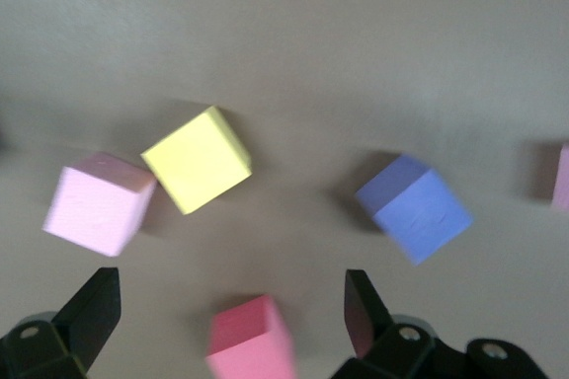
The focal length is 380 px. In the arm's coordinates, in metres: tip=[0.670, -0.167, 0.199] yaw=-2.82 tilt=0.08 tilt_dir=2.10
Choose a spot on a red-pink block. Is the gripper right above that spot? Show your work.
Red-pink block: pixel (251, 341)
Where the gripper would land: (241, 176)
Error right in the image ≈ 0.005 m
Error up in the image ≈ -0.136 m
Image right, in the arm's axes = (cos(yaw), sin(yaw)) = (cos(-2.82), sin(-2.82)) = (-0.949, -0.316)
Image up, in the arm's axes = (-sin(yaw), cos(yaw)) = (0.316, -0.949)
Move = error right * image right + error up * image up = 0.005 * (-0.949, -0.316) + (-0.136) * (0.316, -0.949) = (-0.048, 0.127) m
Goal = tip + move = (0.670, -0.167) + (-0.048, 0.127) = (0.622, -0.040) m
Distance to move = sqrt((-0.048)^2 + 0.127^2) = 0.136 m
Lined up (within 0.02 m)? 0.136 >= 0.02, so no
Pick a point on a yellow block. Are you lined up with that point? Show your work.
Yellow block: pixel (201, 159)
Where the gripper would land: (241, 176)
Error right in the image ≈ -0.030 m
Error up in the image ≈ 0.031 m
Image right, in the arm's axes = (cos(yaw), sin(yaw)) = (cos(-2.82), sin(-2.82)) = (-0.949, -0.316)
Image up, in the arm's axes = (-sin(yaw), cos(yaw)) = (0.316, -0.949)
Move = error right * image right + error up * image up = -0.030 * (-0.949, -0.316) + 0.031 * (0.316, -0.949) = (0.038, -0.020) m
Goal = tip + move = (0.670, -0.167) + (0.038, -0.020) = (0.708, -0.187) m
Distance to move = sqrt(0.038^2 + (-0.020)^2) = 0.043 m
Lined up (within 0.02 m)? 0.043 >= 0.02, so no
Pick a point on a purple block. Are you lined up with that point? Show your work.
Purple block: pixel (407, 198)
Where the gripper would land: (241, 176)
Error right in the image ≈ 0.135 m
Error up in the image ≈ -0.007 m
Image right, in the arm's axes = (cos(yaw), sin(yaw)) = (cos(-2.82), sin(-2.82)) = (-0.949, -0.316)
Image up, in the arm's axes = (-sin(yaw), cos(yaw)) = (0.316, -0.949)
Move = error right * image right + error up * image up = 0.135 * (-0.949, -0.316) + (-0.007) * (0.316, -0.949) = (-0.130, -0.036) m
Goal = tip + move = (0.670, -0.167) + (-0.130, -0.036) = (0.540, -0.203) m
Distance to move = sqrt((-0.130)^2 + (-0.036)^2) = 0.135 m
Lined up (within 0.02 m)? 0.135 >= 0.02, so no
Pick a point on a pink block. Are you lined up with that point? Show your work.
Pink block: pixel (102, 193)
Where the gripper would land: (241, 176)
Error right in the image ≈ -0.110 m
Error up in the image ≈ 0.004 m
Image right, in the arm's axes = (cos(yaw), sin(yaw)) = (cos(-2.82), sin(-2.82)) = (-0.949, -0.316)
Image up, in the arm's axes = (-sin(yaw), cos(yaw)) = (0.316, -0.949)
Move = error right * image right + error up * image up = -0.110 * (-0.949, -0.316) + 0.004 * (0.316, -0.949) = (0.106, 0.031) m
Goal = tip + move = (0.670, -0.167) + (0.106, 0.031) = (0.776, -0.136) m
Distance to move = sqrt(0.106^2 + 0.031^2) = 0.110 m
Lined up (within 0.02 m)? 0.110 >= 0.02, so no
